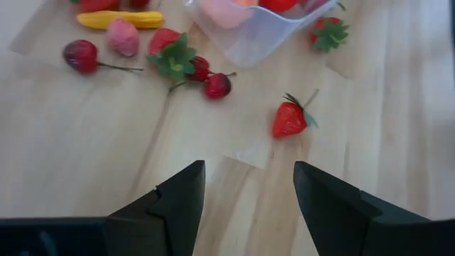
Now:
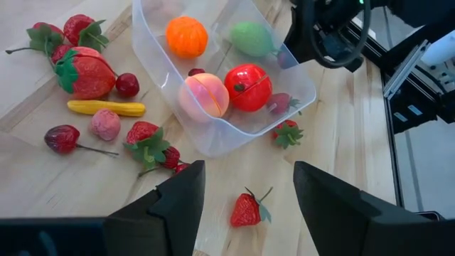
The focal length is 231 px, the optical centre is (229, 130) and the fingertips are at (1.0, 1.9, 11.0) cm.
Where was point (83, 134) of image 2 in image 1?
[101, 50]
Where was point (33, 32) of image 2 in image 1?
out of view
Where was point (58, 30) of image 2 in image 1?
out of view
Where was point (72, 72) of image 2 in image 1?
out of view
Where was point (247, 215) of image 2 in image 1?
[291, 122]
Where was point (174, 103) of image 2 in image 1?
[194, 7]
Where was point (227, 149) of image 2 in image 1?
[261, 56]
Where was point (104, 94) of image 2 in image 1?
[115, 2]
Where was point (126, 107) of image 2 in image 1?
[142, 16]
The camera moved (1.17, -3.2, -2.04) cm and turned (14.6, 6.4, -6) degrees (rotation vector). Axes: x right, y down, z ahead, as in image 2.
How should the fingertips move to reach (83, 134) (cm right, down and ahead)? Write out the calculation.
Match in image 1: (101, 50)
Lens distortion: small
With the camera's turn undone = (101, 50) rotated by (-14.6, -6.4, 6) degrees = (81, 95)
Parallax in y = 95 - 134 = -39 px
Pixels from centre = 95 - 130 = -35 px
Depth = (focal length × move down - pixels from centre × move ahead) / parallax = (231 × (-3.2) - (-35) × (-2.04)) / (-39) = (-739.2 - 71.4) / (-39) = -810.6 / (-39) = 20.8 cm
Right of the camera ≈ -13.3 cm
Down from the camera ≈ 0.3 cm
From the fingertips = (right, down, depth) - fingertips = (-13.3, 0.3, 20.8) - (1.0, 1.9, 11.0) = (-14.3, -1.6, 9.8) cm
Would closing now pinch that exact spot? no
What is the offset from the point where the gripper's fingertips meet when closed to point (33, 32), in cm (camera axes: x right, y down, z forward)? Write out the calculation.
Match in image 1: out of view, so can't triangulate
Depth ≈ 20.8 cm
Right of the camera ≈ -17.9 cm
Down from the camera ≈ -8.9 cm
From the fingertips = (right, down, depth) - fingertips = (-17.9, -8.9, 20.8) - (1.0, 1.9, 11.0) = (-18.9, -10.8, 9.8) cm
Would closing now pinch that exact spot? no
